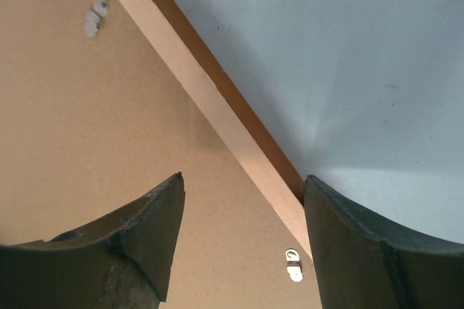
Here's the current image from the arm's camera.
<question>Which way is the small metal clip at (292, 254) from the fingertips, left or right, and how far? Roughly is fine.</question>
<answer>30 millimetres to the right.</answer>
